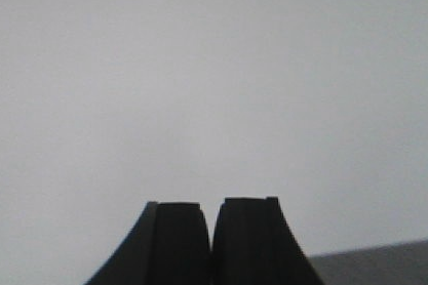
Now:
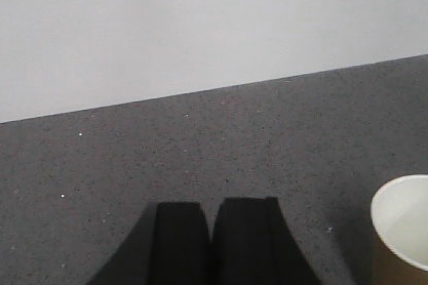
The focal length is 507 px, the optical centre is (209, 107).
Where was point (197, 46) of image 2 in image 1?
hidden
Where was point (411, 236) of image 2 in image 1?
out of view
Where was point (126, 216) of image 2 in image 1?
out of view
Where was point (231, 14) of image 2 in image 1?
[216, 187]
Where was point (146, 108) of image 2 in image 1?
out of view
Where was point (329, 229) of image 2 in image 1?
out of view
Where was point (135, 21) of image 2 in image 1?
[100, 192]
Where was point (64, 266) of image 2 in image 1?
out of view
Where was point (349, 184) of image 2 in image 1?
out of view
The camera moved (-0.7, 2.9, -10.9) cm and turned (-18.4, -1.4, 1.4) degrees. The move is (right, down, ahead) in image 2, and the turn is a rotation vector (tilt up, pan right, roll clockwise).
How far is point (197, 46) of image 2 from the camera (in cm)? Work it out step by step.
Match in image 1: hidden, so can't triangulate
Estimated depth: about 69.2 cm
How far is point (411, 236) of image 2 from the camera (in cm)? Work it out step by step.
Match in image 1: out of view, so can't triangulate
Estimated depth: about 42.2 cm
